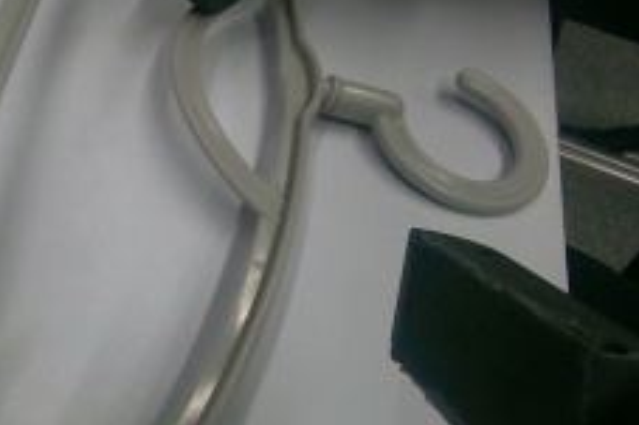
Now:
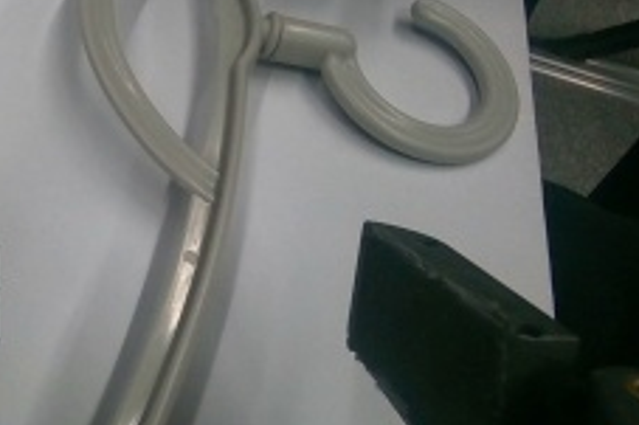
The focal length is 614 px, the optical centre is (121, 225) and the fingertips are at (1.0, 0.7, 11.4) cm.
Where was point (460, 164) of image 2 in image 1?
[492, 215]
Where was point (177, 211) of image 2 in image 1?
[247, 230]
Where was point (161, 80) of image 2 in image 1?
[237, 125]
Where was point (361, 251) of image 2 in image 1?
[408, 264]
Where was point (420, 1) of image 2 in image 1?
[464, 71]
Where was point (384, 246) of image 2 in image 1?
[436, 254]
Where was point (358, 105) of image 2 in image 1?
[404, 158]
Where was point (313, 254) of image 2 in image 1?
[361, 275]
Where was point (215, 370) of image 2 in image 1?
[271, 366]
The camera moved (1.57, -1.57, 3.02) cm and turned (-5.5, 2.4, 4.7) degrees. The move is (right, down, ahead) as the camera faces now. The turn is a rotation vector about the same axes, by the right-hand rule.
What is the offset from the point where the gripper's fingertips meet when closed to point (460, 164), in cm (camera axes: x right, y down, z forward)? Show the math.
In image 1: (492, 215)
Lens distortion: small
Corrected for the turn = (492, 215) rotated by (5.5, -2.4, -4.7) degrees = (456, 128)
Parallax in y = 128 - 164 = -36 px
Pixels from centre = 128 - 225 = -97 px
Depth = (focal length * move down - pixels from centre * move ahead) / parallax = (614 * (-1.57) - (-97) * 3.02) / (-36) = (-963.98 - (-292.94)) / (-36) = -671.04 / (-36) = 18.6 cm
Right of the camera = (x - centre x) * depth / focal length = (460 - 121) * 18.6 / 614 = 10.3 cm
Down from the camera = (y - centre y) * depth / focal length = (164 - 225) * 18.6 / 614 = -1.8 cm
Offset = (right, down, depth) - fingertips = (10.3, -1.8, 18.6) - (1.0, 0.7, 11.4) = (9.3, -2.5, 7.2) cm
Between the fingers? no
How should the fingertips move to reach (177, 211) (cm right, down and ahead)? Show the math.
In image 1: (247, 230)
Lens distortion: small
Corrected for the turn = (247, 230) rotated by (5.5, -2.4, -4.7) degrees = (219, 162)
Parallax in y = 162 - 211 = -49 px
Pixels from centre = 162 - 225 = -63 px
Depth = (focal length * move down - pixels from centre * move ahead) / parallax = (614 * (-1.57) - (-63) * 3.02) / (-49) = (-963.98 - (-190.26)) / (-49) = -773.72 / (-49) = 15.8 cm
Right of the camera = (x - centre x) * depth / focal length = (177 - 121) * 15.8 / 614 = 1.4 cm
Down from the camera = (y - centre y) * depth / focal length = (211 - 225) * 15.8 / 614 = -0.4 cm
Offset = (right, down, depth) - fingertips = (1.4, -0.4, 15.8) - (1.0, 0.7, 11.4) = (0.4, -1.1, 4.4) cm
Between the fingers? no
